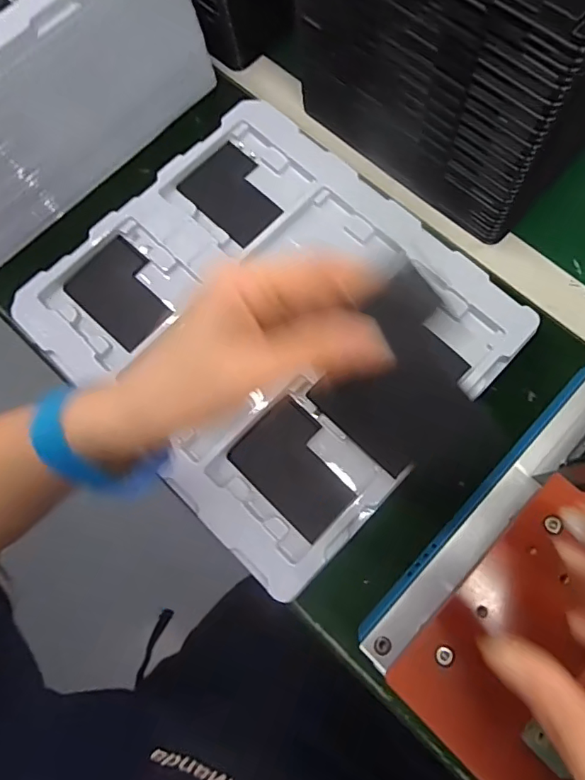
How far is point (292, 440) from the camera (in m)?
0.387
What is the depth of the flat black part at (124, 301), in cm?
43.2
